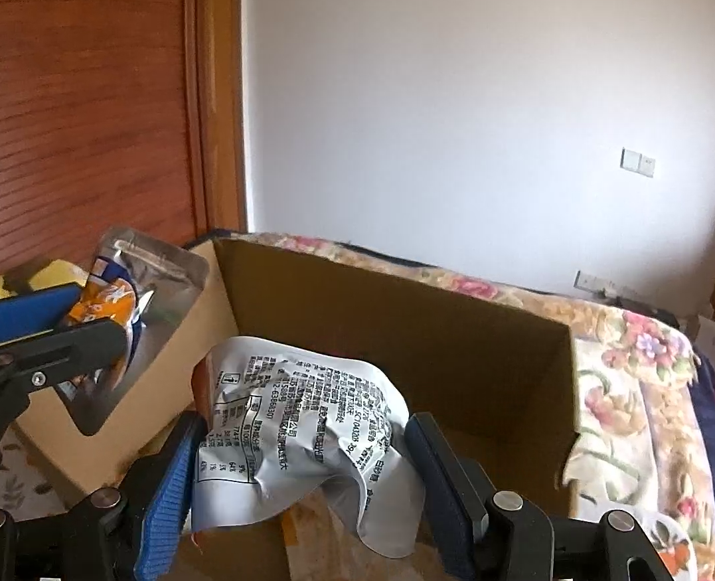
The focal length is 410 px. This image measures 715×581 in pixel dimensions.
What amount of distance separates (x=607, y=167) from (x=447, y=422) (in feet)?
5.562

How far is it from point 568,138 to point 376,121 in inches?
34.87

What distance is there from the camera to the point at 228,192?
6.687 feet

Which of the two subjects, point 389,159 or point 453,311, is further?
point 389,159

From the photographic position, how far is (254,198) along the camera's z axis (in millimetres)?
2251

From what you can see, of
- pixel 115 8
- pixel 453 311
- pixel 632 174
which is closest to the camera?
pixel 453 311

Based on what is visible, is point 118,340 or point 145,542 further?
point 118,340

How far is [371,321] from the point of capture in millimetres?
319

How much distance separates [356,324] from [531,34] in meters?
1.715

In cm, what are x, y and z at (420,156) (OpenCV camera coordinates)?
(30.2, -62.0, 182.1)

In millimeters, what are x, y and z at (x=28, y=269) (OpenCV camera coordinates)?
(-547, -45, 526)

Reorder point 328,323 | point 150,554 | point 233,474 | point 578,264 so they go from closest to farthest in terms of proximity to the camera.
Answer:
point 150,554
point 233,474
point 328,323
point 578,264

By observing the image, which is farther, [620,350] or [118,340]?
[620,350]

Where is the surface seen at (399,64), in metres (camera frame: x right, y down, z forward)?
(0.216, -1.022, 1.656)

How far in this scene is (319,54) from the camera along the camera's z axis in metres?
1.754

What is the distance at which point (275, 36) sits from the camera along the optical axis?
5.822 feet

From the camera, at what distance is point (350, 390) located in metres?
0.110

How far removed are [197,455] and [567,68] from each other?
1.890 meters

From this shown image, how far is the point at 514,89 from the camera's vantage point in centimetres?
152.6

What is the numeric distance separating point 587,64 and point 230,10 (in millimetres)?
1684

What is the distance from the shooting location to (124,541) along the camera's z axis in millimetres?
58

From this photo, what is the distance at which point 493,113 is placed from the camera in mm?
1612

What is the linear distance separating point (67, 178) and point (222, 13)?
1.457 m
